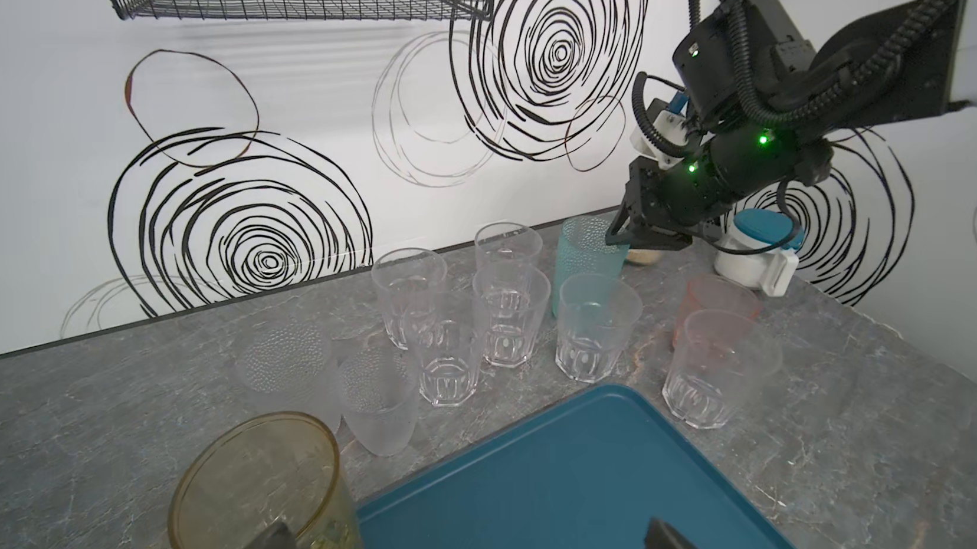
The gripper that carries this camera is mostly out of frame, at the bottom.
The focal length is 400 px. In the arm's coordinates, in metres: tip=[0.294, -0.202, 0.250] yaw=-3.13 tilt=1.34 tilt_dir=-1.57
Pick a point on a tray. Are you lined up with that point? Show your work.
Tray: at (503, 544)
Where the gripper would land if lowered vertically: below the image
Offset right in the image ~ 0.035 m
Offset up in the image ~ 0.093 m
Image right, in the arm's axes = (cos(yaw), sin(yaw)) = (cos(-3.13), sin(-3.13)) = (-1.000, -0.012)
Image up, in the arm's axes = (-sin(yaw), cos(yaw)) = (0.012, -1.000)
Move = offset right * image right + offset up * image up = 0.035 * (-1.000, -0.012) + 0.093 * (0.012, -1.000) = (-0.034, -0.093) m
Target = tip + move = (0.294, -0.202) + (-0.034, -0.093) = (0.260, -0.295) m
Length of the move = sqrt((-0.034)**2 + (-0.093)**2) = 0.099 m
Lined up (within 0.02 m)? 0.099 >= 0.02, so no
